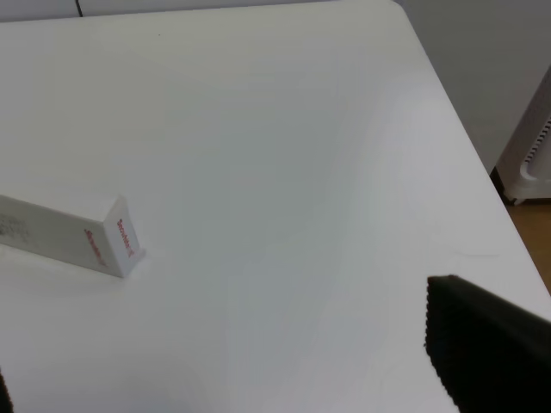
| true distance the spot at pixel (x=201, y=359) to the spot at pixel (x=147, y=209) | 14.1 cm |
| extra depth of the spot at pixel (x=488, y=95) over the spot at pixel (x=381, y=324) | 52.1 cm |
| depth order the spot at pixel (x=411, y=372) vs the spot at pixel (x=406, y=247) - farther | The spot at pixel (x=406, y=247) |
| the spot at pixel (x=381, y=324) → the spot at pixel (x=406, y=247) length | 7.3 cm |
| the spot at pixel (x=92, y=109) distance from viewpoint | 51.5 cm |
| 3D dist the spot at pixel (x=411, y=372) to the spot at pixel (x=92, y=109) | 37.6 cm |
